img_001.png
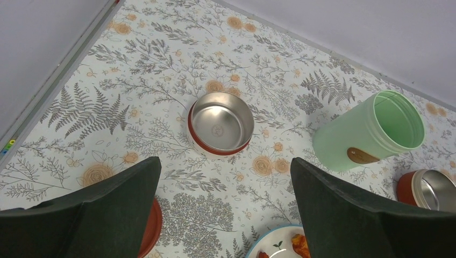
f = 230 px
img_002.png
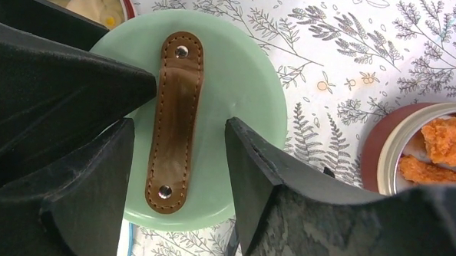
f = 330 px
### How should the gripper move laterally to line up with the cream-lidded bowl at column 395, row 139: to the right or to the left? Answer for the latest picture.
right

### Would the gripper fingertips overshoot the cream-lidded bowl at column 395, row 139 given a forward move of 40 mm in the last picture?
no

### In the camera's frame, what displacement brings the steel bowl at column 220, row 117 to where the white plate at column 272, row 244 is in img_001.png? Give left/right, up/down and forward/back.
88 mm right, 214 mm down and 66 mm back

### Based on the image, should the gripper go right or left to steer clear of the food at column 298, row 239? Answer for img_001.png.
left

